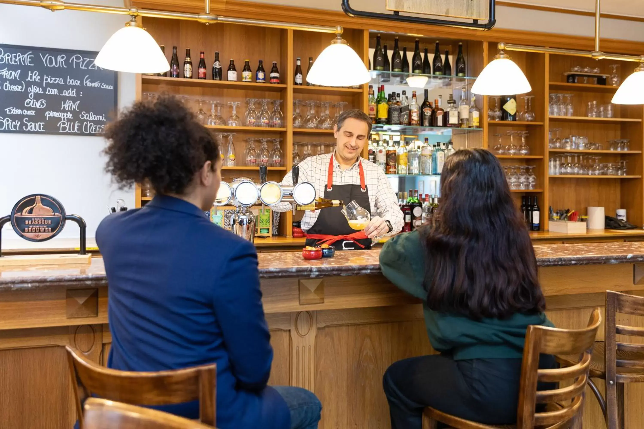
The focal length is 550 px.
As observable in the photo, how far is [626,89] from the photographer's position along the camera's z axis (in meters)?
2.94

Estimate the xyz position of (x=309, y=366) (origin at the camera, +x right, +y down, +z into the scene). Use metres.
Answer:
(-0.05, 0.55, 1.98)

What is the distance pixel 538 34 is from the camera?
15.8 feet

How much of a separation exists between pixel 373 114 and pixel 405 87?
15.7 inches

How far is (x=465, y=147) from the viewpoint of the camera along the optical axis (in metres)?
5.09

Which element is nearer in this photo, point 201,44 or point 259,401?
point 259,401

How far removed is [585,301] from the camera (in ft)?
7.69

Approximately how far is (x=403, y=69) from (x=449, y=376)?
3623mm

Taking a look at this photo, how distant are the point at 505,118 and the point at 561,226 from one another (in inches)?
41.9

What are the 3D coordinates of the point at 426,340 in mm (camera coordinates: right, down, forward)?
(410, 496, 2148)

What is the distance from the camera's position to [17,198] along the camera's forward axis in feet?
13.4

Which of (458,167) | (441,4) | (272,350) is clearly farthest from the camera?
(441,4)

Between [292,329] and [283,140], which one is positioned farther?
[283,140]

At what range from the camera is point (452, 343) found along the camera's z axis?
1.56 m

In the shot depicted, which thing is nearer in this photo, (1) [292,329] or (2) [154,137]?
(2) [154,137]

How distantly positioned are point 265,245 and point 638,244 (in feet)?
7.54

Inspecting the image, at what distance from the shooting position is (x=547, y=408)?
1621 mm

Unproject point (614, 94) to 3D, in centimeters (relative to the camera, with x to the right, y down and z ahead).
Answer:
(284, -117, 534)

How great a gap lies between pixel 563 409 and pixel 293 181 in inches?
53.7

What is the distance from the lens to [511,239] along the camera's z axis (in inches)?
60.8

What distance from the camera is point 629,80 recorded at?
116 inches

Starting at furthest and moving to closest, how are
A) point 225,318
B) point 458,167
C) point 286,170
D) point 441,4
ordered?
point 286,170
point 441,4
point 458,167
point 225,318

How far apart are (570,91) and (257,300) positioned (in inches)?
196
